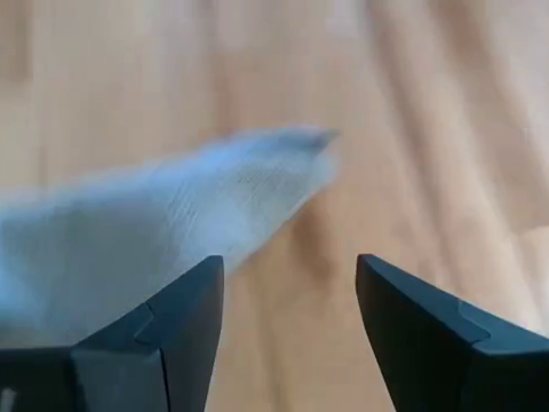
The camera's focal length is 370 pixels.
1. Of the two, the spot at pixel [34, 212] and the spot at pixel [271, 133], which one is farther back?
The spot at pixel [271, 133].
2. Estimate the distance between the camera and the spot at pixel [180, 235].
Around 16.4 cm.
3. Camera distance of the spot at pixel [30, 115]?
Around 16.0 cm.
4. camera to the spot at pixel [92, 172] distance pls
Around 15.9 cm.
